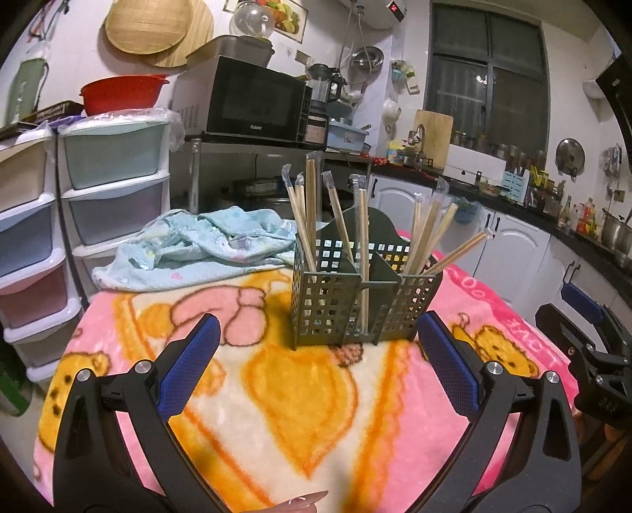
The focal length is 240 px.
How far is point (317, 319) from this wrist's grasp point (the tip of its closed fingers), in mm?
146

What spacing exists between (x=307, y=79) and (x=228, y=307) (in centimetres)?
94.2

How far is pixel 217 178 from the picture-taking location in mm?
1055

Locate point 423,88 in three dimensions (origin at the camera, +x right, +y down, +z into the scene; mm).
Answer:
(910, -1375, 1570)

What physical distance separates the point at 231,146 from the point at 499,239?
4.704 ft

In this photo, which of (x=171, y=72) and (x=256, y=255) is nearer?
(x=256, y=255)

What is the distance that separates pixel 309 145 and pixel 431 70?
1.649 metres

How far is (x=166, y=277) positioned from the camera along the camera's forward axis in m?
0.350

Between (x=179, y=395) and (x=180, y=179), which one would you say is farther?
(x=180, y=179)

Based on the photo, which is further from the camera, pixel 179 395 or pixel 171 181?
pixel 171 181

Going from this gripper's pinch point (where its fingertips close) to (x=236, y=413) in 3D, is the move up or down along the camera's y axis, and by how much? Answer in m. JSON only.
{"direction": "down", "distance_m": 0.118}

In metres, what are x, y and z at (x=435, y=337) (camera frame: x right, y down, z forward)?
(0.051, 0.036, 0.089)

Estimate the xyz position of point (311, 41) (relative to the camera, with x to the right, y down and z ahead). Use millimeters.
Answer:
(-29, -1335, 1121)

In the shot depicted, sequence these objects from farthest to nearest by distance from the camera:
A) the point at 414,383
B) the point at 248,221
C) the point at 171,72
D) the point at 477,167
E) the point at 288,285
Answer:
the point at 477,167, the point at 171,72, the point at 248,221, the point at 288,285, the point at 414,383

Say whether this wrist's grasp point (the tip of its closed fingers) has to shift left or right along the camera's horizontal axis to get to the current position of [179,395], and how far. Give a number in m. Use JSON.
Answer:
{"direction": "left", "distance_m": 0.048}

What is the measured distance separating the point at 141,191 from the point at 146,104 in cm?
25.7

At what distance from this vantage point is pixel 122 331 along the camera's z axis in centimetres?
23.1

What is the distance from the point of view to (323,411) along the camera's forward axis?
20.2 cm

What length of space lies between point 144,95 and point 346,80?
5.157ft

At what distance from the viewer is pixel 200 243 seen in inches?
16.14

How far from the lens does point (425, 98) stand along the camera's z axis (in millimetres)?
1611

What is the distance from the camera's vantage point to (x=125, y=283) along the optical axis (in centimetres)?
30.1

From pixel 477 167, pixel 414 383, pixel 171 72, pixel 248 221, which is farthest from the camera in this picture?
pixel 477 167

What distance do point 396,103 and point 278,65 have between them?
40.09 inches

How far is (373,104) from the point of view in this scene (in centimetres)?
159.8

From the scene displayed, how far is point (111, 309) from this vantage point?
257 millimetres

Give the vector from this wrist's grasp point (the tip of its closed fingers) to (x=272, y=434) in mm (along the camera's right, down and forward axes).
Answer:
(-38, 130, 40)
